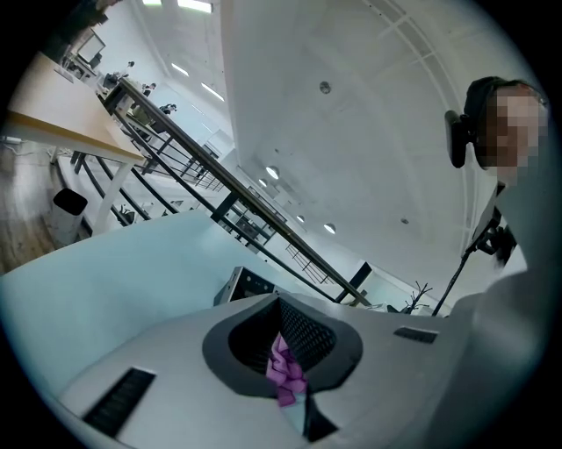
### What is the Euclidean distance between the spot at pixel (343,142) and the spot at pixel (280,155)?
(A) 3.4 metres
(B) 2.4 metres
(B) 2.4 metres

### What is the Euclidean distance between the spot at pixel (272,115) and the spot at pixel (309,148)?
(A) 1.4 metres
(B) 0.6 metres
(C) 0.4 metres
(D) 0.9 metres
(A) 1.4 metres

### What is the Euclidean distance between the spot at pixel (284,192) and the spot at pixel (277,200)?
(A) 0.2 metres
(B) 0.6 metres
(C) 0.3 metres
(D) 1.0 metres
(B) 0.6 metres

### What's the distance to the spot at pixel (272,115) from the camera position?
(A) 3.0 metres
(B) 1.4 metres
(C) 0.7 metres
(D) 0.3 metres
(A) 3.0 metres

